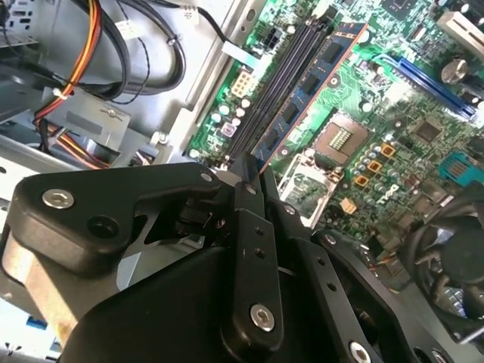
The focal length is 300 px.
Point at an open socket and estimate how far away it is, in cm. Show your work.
Position in the image: (340, 136)
Endpoints: (328, 157), (354, 120)
Apparent size = √((354 − 328)² + (157 − 120)²) = 45 px
Actual size ≈ 4.0 cm
Depth = focal length × actual size ÷ apparent size = 300 × 4.0 ÷ 45 = 26.7 cm
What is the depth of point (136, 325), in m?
0.06
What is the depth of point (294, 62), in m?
0.24
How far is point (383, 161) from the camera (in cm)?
29.0
